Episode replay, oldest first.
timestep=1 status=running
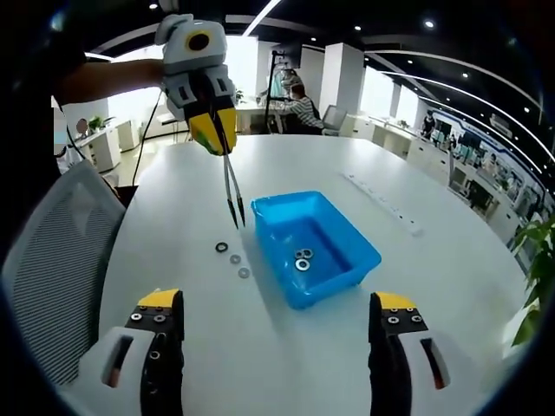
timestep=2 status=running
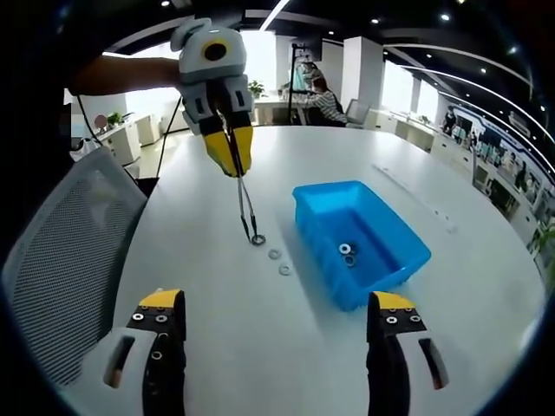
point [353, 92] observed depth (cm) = 326.9
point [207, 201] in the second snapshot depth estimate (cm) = 30.8
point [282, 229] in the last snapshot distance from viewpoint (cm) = 25.9
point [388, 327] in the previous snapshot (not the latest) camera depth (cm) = 8.5
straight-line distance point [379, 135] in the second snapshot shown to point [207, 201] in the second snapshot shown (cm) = 91.3
